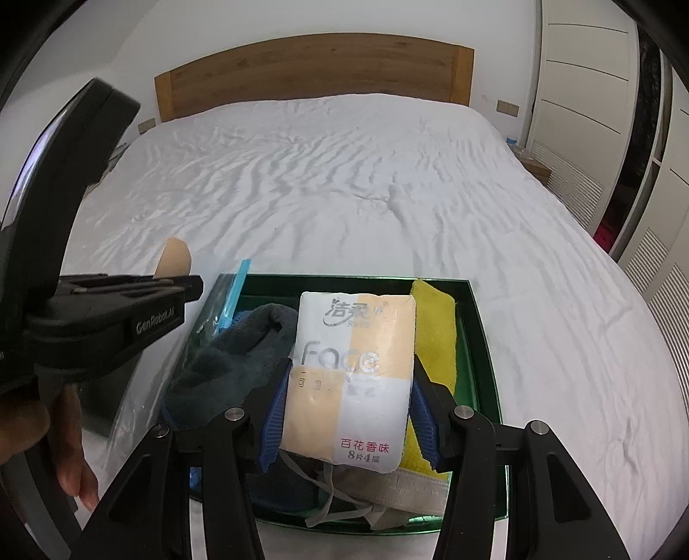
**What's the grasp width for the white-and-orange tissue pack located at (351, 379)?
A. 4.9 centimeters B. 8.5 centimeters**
A.

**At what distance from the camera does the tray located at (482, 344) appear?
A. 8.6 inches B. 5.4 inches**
A.

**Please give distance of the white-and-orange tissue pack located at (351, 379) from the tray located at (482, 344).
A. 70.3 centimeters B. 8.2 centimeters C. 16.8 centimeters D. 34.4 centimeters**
C.

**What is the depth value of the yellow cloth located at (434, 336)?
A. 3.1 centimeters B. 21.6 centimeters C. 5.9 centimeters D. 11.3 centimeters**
B.

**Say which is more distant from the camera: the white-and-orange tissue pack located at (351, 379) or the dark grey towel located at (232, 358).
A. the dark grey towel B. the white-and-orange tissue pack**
A.

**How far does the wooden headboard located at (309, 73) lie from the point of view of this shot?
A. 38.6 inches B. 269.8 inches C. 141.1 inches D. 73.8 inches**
A.

